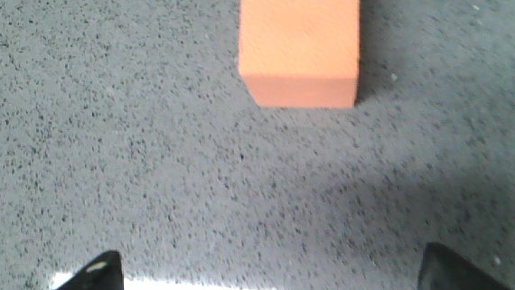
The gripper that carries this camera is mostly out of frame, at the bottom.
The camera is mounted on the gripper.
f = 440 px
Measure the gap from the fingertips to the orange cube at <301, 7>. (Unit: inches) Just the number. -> 6.1
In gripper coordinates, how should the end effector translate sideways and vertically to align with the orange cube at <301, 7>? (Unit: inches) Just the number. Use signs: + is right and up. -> (0.4, 2.5)
